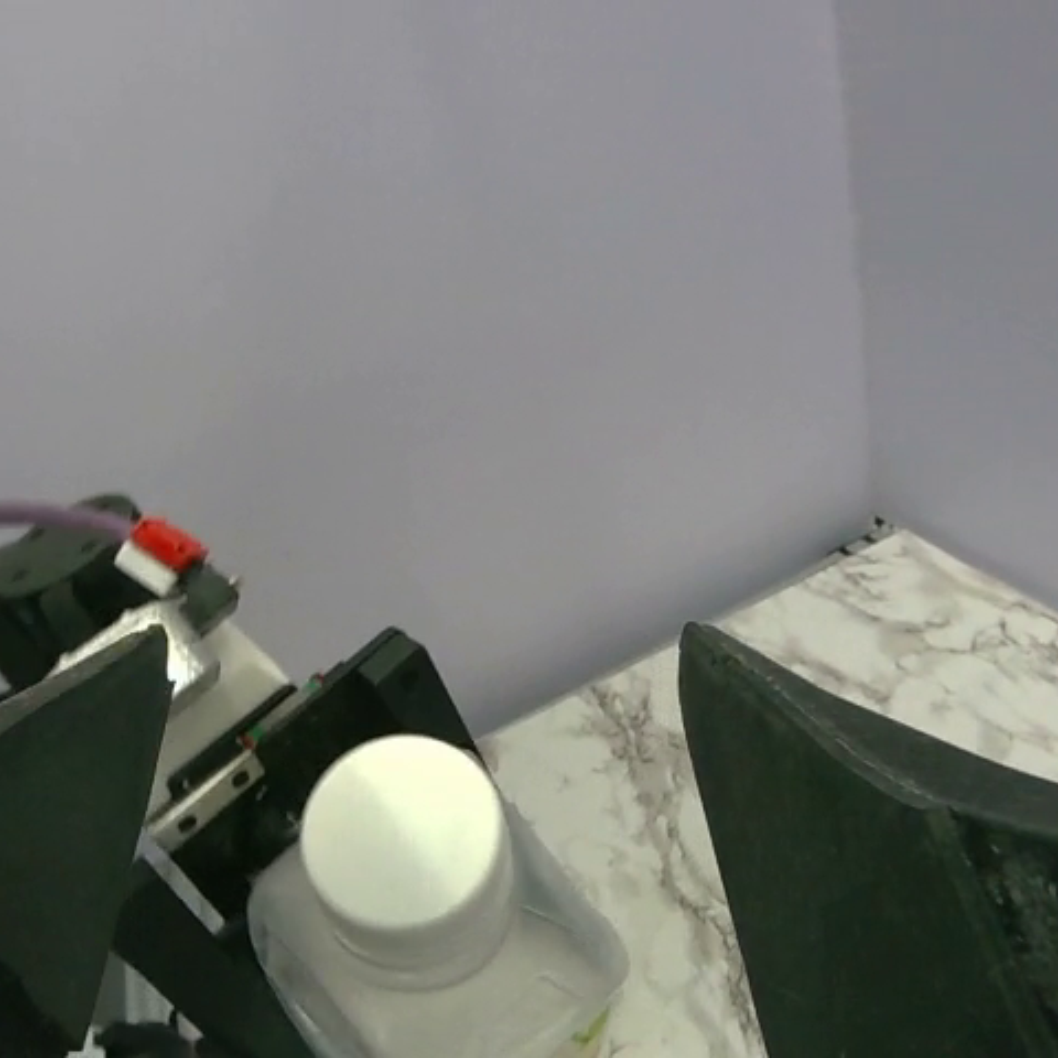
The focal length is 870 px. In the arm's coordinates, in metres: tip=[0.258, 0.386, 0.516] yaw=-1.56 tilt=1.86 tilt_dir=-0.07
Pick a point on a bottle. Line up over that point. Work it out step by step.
Bottle: pixel (419, 931)
Going straight down, the gripper lands at: (464, 760)
Offset right in the image ≈ -0.011 m
Offset up in the image ≈ -0.026 m
Image right, in the arm's axes = (cos(yaw), sin(yaw)) = (cos(-1.56), sin(-1.56)) = (0.011, -1.000)
Image up, in the arm's axes = (-sin(yaw), cos(yaw)) = (1.000, 0.011)
Move = offset right · image right + offset up · image up = -0.011 · (0.011, -1.000) + (-0.026) · (1.000, 0.011) = (-0.026, 0.011) m
Target = tip + move = (0.258, 0.386) + (-0.026, 0.011) = (0.232, 0.397) m
Length of the move = √((-0.026)² + 0.011²) = 0.028 m
Lined up before moving (within 0.02 m)? 0.028 ≥ 0.02, so no
